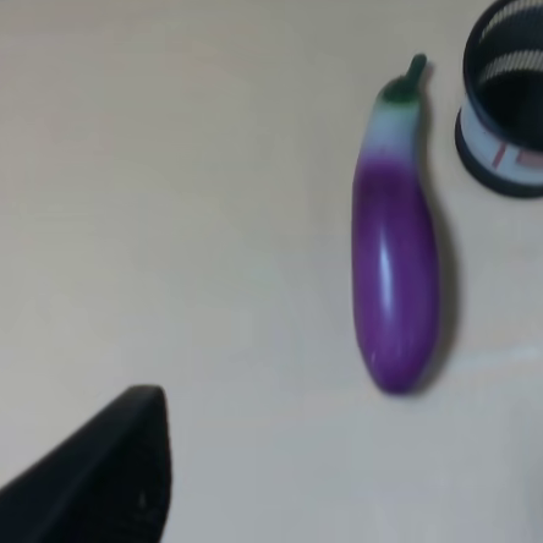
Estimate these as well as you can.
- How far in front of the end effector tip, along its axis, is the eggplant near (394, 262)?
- ~25.9 centimeters
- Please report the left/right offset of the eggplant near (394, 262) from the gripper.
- 1.9 centimeters right
